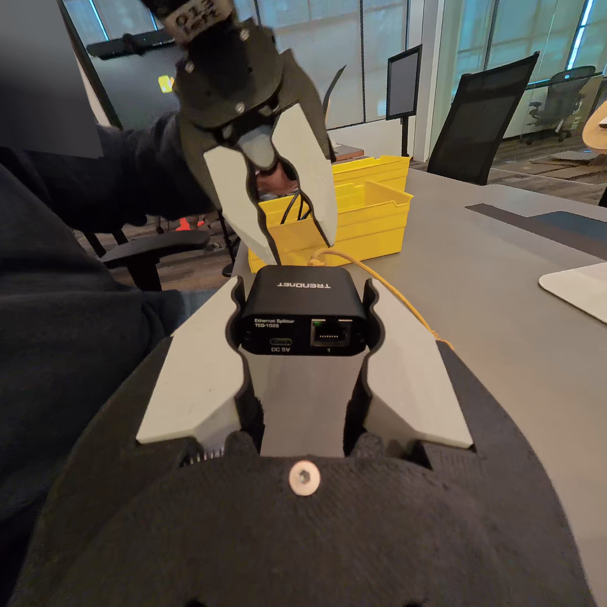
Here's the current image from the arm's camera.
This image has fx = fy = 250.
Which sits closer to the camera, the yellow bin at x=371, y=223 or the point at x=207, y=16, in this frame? the point at x=207, y=16
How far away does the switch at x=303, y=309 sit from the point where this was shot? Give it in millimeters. 102 millimeters
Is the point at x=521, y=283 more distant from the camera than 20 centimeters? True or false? true
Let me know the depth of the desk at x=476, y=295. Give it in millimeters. 351 millimeters
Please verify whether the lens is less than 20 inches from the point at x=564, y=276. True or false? true
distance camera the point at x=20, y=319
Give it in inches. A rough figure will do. 8 inches
